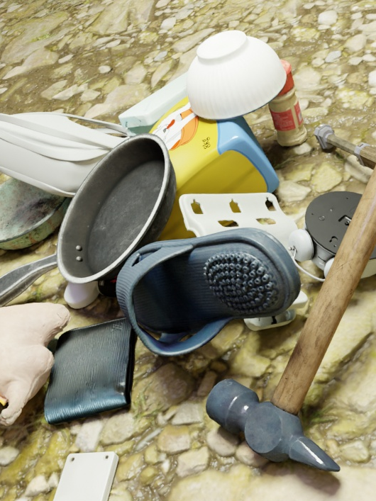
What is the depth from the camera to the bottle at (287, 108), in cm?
81.8
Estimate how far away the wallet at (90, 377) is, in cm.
67.3
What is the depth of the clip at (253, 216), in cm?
65.6
